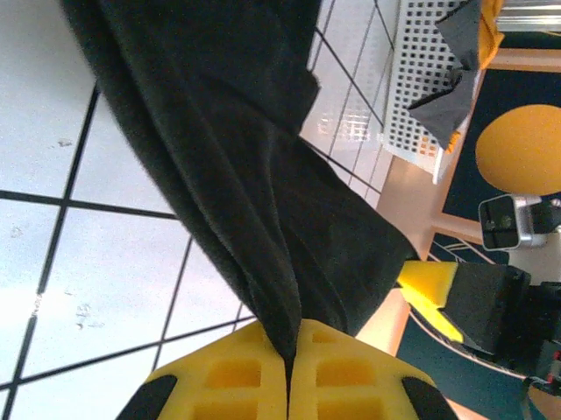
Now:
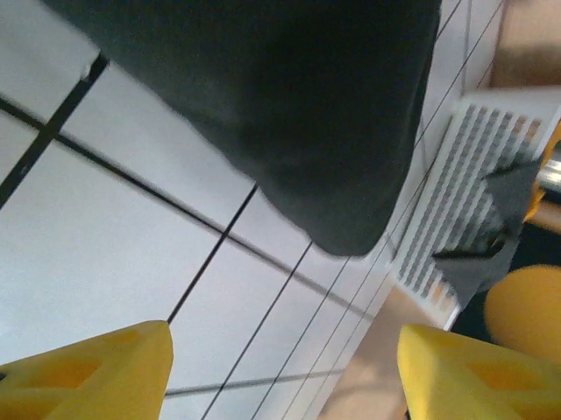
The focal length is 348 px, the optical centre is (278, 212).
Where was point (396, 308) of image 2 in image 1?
[399, 182]
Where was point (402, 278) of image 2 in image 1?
[393, 144]
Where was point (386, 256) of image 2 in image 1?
[375, 132]
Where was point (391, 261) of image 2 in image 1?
[380, 134]
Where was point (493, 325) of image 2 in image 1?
[485, 172]
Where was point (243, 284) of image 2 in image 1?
hidden
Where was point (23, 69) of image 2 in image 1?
out of view
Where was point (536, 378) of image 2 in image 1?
on the gripper
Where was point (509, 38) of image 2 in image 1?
out of view
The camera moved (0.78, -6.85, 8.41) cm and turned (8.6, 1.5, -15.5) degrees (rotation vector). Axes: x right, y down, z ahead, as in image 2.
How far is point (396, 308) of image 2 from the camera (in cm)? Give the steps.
In image 1: (399, 182)
Lens distortion: small
With the camera's turn undone = (399, 182) rotated by (-8.6, -1.5, 15.5) degrees = (386, 266)
Parallax in y = 266 − 308 = -42 px
Pixels from centre = 266 − 212 = 54 px
Depth = (focal length × move down − pixels from centre × move ahead) ÷ parallax = (348 × (-6.85) − 54 × 8.41) ÷ (-42) = (-2383.8 − 454.14) ÷ (-42) = -2837.94 ÷ (-42) = 67.6 cm
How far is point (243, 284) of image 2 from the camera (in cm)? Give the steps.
In image 1: hidden, so can't triangulate
Depth ≈ 22.2 cm
